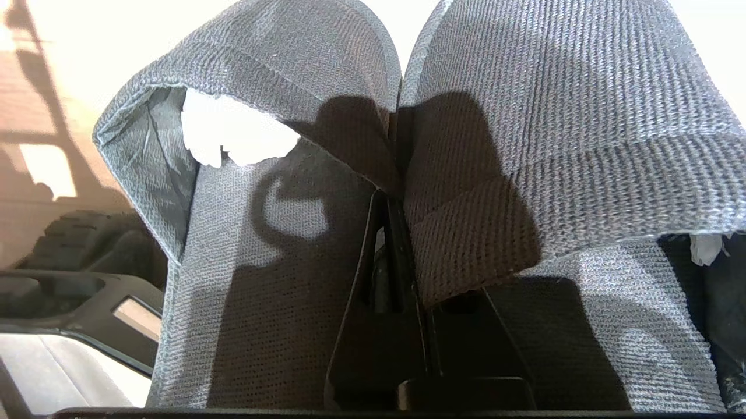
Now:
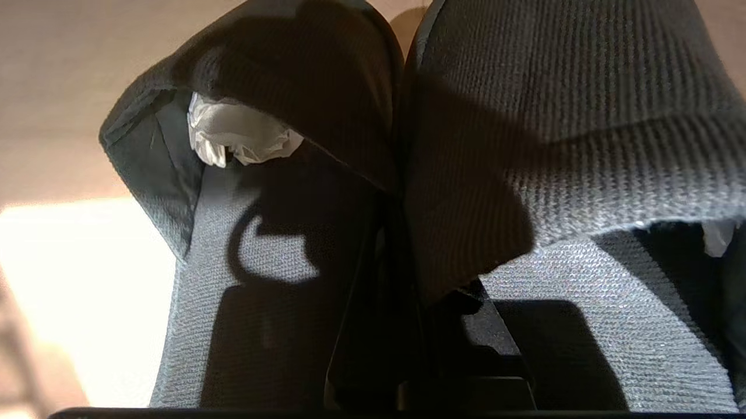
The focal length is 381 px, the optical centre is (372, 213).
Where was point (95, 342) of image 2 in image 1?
[131, 69]
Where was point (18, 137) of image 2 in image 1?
out of view
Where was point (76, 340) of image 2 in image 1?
[112, 65]
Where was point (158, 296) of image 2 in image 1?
[190, 24]
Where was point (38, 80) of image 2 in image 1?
out of view
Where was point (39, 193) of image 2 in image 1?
out of view
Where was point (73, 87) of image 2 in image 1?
out of view
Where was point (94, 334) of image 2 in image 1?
[129, 60]
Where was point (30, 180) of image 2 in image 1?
out of view
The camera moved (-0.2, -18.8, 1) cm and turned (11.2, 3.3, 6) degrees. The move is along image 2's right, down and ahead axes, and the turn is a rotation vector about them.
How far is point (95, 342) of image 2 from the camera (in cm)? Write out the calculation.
Match in image 1: (131, 69)
Lens distortion: small
With the camera's turn undone = (131, 69) rotated by (-11.2, -3.3, -6) degrees = (101, 172)
Parallax in y = 172 - 342 = -170 px
Pixels from centre = 172 - 213 = -41 px
Depth = (focal length * move down - pixels from centre * move ahead) / parallax = (381 * (-18.8) - (-41) * 1) / (-170) = (-7162.8 - (-41)) / (-170) = -7121.8 / (-170) = 41.9 cm
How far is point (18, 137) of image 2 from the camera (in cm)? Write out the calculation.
Match in image 1: out of view, so can't triangulate
Depth by eye ≈ 36.6 cm
